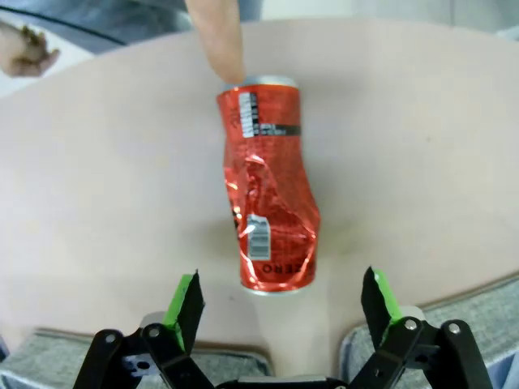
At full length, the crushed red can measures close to twelve centimetres.
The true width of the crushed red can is five centimetres.
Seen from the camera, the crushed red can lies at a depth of sixteen centimetres.
